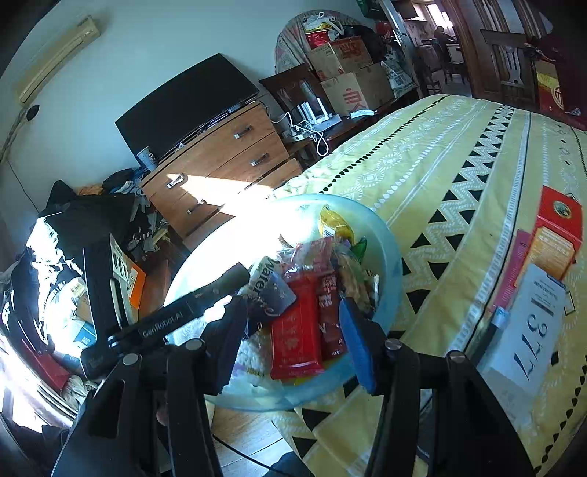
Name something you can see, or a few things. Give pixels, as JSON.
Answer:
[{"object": "white card", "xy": [528, 327]}]

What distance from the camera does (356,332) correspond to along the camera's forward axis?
0.091 m

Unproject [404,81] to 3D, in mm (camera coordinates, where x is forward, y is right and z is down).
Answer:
(1351, 936, -1374)

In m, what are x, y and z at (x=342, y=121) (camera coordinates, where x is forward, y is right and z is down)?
(1.380, 0.343, -0.858)

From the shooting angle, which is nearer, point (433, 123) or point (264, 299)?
point (264, 299)

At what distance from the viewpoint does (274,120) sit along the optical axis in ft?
4.192

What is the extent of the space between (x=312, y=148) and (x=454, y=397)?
1.431 metres

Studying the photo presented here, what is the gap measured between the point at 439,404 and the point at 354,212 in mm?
280

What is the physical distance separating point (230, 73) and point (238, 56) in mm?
240

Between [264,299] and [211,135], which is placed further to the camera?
[211,135]

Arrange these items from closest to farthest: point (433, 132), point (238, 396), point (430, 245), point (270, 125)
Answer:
point (238, 396) < point (430, 245) < point (433, 132) < point (270, 125)

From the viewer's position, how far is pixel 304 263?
27.6cm

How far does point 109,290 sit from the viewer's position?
0.122m

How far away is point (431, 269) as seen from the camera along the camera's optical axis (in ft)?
1.020

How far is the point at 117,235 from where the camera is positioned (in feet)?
3.028

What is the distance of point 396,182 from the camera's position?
0.492 m

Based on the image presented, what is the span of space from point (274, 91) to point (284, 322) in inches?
63.30

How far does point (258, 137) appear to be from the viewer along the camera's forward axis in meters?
1.112
